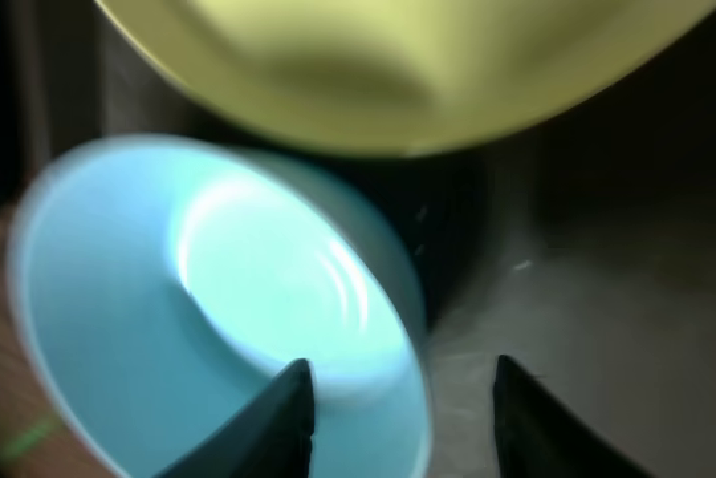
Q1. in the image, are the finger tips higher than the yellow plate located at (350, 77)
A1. nope

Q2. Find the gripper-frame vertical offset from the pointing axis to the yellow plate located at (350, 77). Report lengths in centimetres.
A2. 6.2 cm up

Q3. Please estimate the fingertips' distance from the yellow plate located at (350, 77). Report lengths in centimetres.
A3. 8.3 cm

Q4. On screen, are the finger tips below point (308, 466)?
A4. nope

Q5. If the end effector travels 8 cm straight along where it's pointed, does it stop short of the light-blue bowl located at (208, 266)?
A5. nope

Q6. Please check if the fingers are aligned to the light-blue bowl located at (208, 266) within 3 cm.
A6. nope

